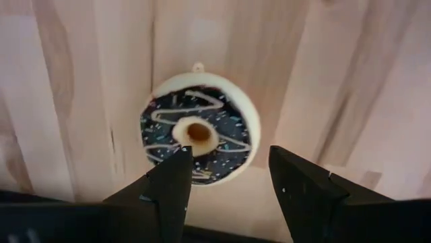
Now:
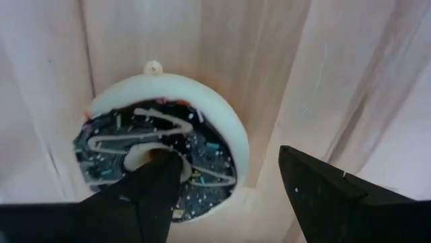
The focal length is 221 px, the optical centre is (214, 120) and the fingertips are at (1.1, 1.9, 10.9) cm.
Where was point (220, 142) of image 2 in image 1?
[241, 118]
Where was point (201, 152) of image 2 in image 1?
[226, 123]
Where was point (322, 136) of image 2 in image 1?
[316, 125]
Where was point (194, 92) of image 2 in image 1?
[224, 83]
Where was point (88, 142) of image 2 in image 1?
[151, 114]
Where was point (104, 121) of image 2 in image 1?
[164, 99]
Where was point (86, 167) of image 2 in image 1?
[147, 133]
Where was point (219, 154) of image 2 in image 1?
[239, 126]
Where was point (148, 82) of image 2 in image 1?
[194, 76]
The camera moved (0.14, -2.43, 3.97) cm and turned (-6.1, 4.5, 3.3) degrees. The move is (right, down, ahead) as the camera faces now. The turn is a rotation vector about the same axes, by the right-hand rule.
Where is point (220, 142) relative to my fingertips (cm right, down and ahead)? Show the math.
Match in image 1: (241, 118)
Lens distortion: small
Corrected for the turn = (241, 118) rotated by (6.1, -4.5, -3.3) degrees = (223, 93)
Shift in y = 93 - 142 = -49 px
Pixels from centre = 93 - 120 = -27 px
Depth = (focal length * move down - pixels from centre * move ahead) / shift = (221 * (-2.43) - (-27) * 3.97) / (-49) = (-537.03 - (-107.19)) / (-49) = -429.84 / (-49) = 8.8 cm
Right of the camera = (x - centre x) * depth / focal length = (220 - 214) * 8.8 / 221 = 0.2 cm
Down from the camera = (y - centre y) * depth / focal length = (142 - 120) * 8.8 / 221 = 0.9 cm
Offset = (right, down, depth) - fingertips = (0.2, 0.9, 8.8) - (1.1, 1.9, 10.9) = (-0.9, -1.0, -2.1) cm
Between the fingers? maybe
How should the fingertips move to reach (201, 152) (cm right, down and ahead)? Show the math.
Match in image 1: (226, 123)
Lens distortion: small
Corrected for the turn = (226, 123) rotated by (6.1, -4.5, -3.3) degrees = (208, 99)
Shift in y = 99 - 152 = -53 px
Pixels from centre = 99 - 120 = -21 px
Depth = (focal length * move down - pixels from centre * move ahead) / shift = (221 * (-2.43) - (-21) * 3.97) / (-53) = (-537.03 - (-83.37)) / (-53) = -453.66 / (-53) = 8.6 cm
Right of the camera = (x - centre x) * depth / focal length = (201 - 214) * 8.6 / 221 = -0.5 cm
Down from the camera = (y - centre y) * depth / focal length = (152 - 120) * 8.6 / 221 = 1.2 cm
Offset = (right, down, depth) - fingertips = (-0.5, 1.2, 8.6) - (1.1, 1.9, 10.9) = (-1.6, -0.7, -2.3) cm
Between the fingers? maybe
